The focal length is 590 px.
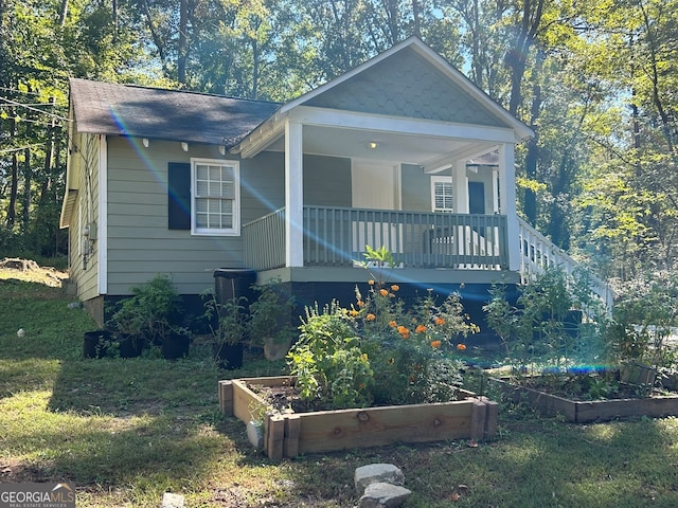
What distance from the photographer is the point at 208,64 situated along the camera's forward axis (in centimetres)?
2744

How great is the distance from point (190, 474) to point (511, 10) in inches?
924

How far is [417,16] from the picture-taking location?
26.3 meters

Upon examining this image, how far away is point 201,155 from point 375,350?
665 centimetres

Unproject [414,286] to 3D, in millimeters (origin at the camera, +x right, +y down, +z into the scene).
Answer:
(1180, 503, 9141)

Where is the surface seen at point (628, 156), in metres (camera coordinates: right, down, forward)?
(9.83, -3.32, 19.91)

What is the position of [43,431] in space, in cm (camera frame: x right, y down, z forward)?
(-222, 134, 442)

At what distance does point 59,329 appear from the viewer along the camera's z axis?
32.6ft

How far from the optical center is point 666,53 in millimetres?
16469

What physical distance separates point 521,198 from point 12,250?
23115 mm

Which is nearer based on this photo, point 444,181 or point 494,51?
point 444,181

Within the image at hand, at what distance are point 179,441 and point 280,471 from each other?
38.3 inches

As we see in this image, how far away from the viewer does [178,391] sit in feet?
19.9

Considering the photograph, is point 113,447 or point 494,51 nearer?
point 113,447

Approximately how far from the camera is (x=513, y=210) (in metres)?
9.69

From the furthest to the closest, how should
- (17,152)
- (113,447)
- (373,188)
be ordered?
1. (17,152)
2. (373,188)
3. (113,447)

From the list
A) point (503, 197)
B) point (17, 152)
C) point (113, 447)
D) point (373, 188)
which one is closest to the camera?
point (113, 447)

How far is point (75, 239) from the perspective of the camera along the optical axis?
15375mm

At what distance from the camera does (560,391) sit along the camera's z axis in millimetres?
5328

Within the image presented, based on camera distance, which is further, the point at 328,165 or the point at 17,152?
the point at 17,152

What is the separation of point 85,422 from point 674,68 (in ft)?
58.9

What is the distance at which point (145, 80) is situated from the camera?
74.1 ft

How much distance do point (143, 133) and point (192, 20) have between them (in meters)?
19.7
